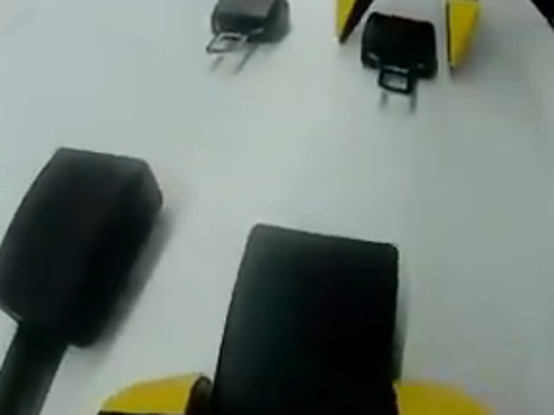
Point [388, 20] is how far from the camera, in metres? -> approximately 0.249 metres
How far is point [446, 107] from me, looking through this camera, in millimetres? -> approximately 229 millimetres
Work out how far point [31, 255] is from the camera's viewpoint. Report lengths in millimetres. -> approximately 129 millimetres
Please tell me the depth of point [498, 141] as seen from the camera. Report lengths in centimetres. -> approximately 20.8 centimetres
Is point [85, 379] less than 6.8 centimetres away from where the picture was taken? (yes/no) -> no
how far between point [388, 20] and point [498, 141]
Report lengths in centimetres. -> approximately 11.1 centimetres
